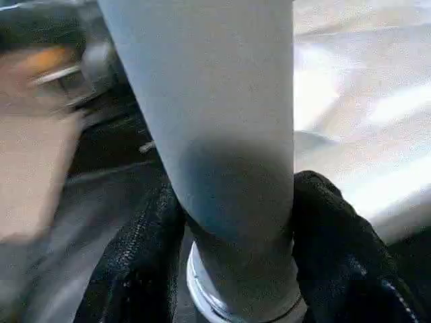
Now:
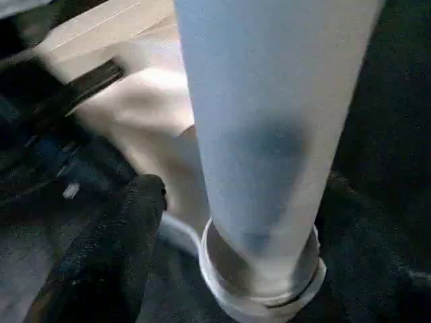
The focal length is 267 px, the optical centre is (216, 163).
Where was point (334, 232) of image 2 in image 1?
on the gripper
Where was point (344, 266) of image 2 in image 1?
on the gripper
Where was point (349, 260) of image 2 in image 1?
on the gripper
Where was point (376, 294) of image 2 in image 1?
on the gripper
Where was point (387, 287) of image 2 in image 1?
on the gripper
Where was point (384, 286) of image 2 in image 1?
on the gripper
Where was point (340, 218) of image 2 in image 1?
on the gripper
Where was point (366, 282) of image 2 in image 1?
on the gripper
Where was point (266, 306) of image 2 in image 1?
out of view
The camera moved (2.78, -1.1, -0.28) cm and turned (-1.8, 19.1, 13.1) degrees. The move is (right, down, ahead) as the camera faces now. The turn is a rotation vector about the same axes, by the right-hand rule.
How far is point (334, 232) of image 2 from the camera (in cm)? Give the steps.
Same point in image 1: it moves with the camera, so can't triangulate
Depth ≈ 7.7 cm
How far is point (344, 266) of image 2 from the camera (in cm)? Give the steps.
Same point in image 1: it moves with the camera, so can't triangulate
Depth ≈ 7.2 cm
